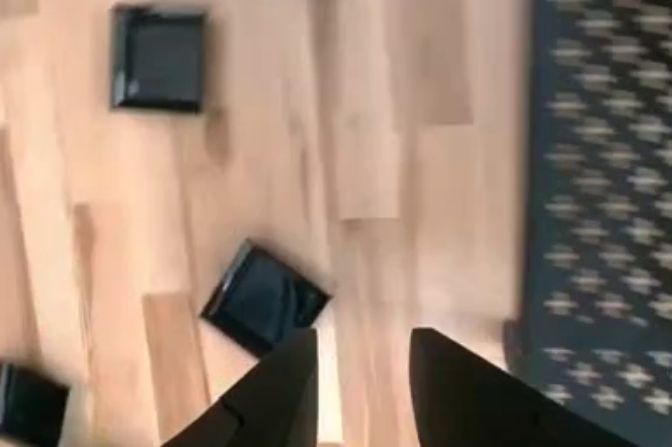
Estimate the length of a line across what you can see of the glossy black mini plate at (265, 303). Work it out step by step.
Real size ≈ 5.9 cm
Opposite edges: (238, 342), (290, 266)
Size in the image = √((290 − 238)² + (342 − 266)²) = 92 px
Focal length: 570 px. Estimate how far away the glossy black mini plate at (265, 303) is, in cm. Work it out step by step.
Distance = focal length × real size / size in the image = 570 × 5.9 / 92 = 36.6 cm
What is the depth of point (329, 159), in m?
0.334
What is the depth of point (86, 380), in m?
0.402
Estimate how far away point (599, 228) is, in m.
0.177
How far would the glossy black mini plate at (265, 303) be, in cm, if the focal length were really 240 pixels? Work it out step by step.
Distance = focal length × real size / size in the image = 240 × 5.9 / 92 = 15.4 cm
